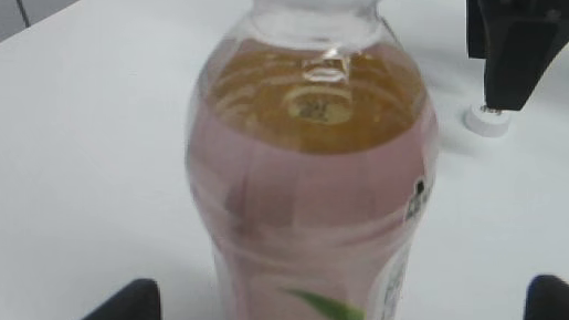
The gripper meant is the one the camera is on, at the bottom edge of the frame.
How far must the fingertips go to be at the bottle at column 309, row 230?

2.1cm

